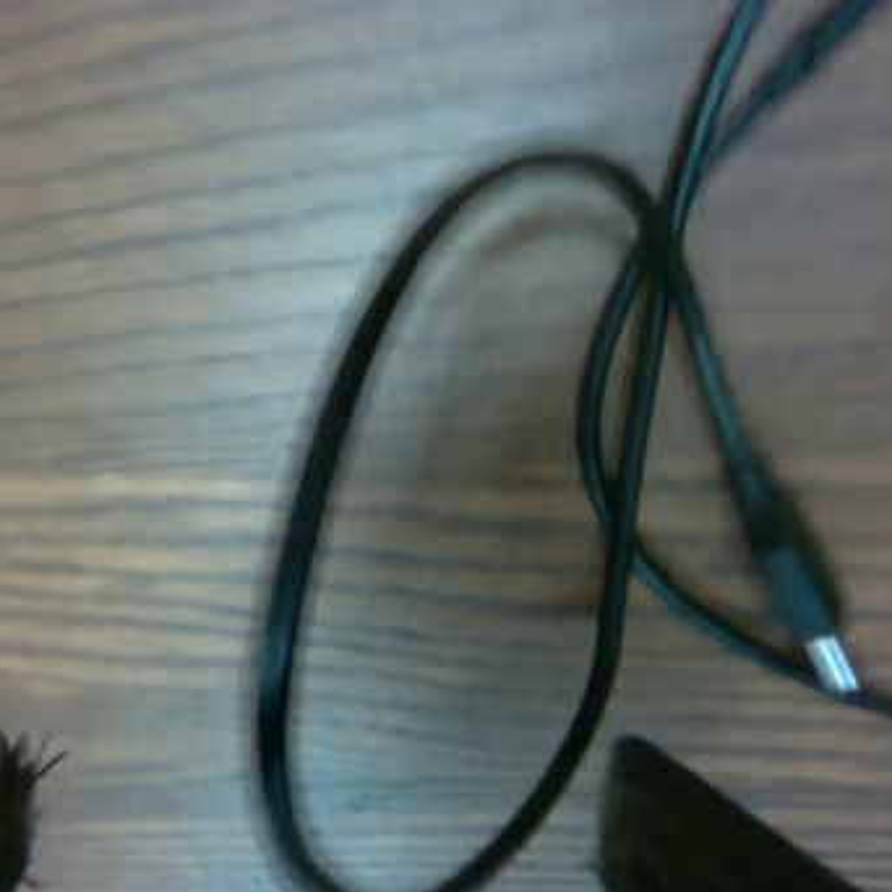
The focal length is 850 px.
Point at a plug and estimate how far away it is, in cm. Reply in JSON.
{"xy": [783, 543], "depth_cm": 17.2}
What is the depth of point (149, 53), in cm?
17.6
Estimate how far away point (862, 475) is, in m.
0.169
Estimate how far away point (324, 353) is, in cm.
18.3
